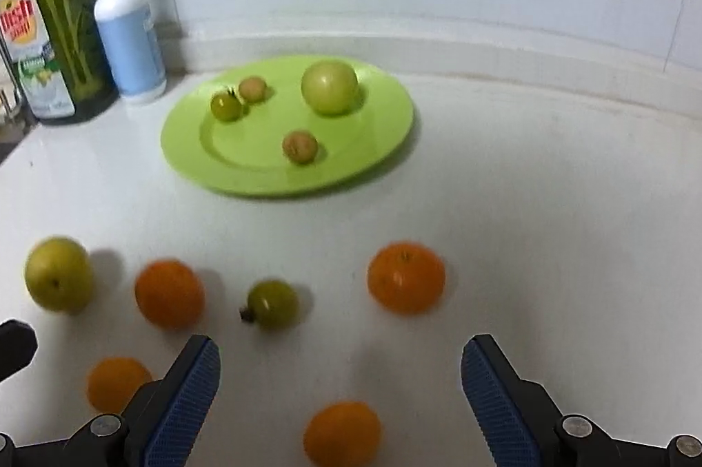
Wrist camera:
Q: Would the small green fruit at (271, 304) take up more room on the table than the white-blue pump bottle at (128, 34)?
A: No.
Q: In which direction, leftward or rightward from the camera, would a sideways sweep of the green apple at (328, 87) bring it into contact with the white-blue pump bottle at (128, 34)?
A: Leftward.
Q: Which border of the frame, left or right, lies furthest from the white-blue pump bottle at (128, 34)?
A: Right.
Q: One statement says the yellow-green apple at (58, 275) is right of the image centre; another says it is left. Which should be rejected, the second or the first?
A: The first.
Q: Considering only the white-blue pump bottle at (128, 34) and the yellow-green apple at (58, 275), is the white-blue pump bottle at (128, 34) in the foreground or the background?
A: The background.
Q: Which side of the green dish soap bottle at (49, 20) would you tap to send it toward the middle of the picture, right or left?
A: Left.
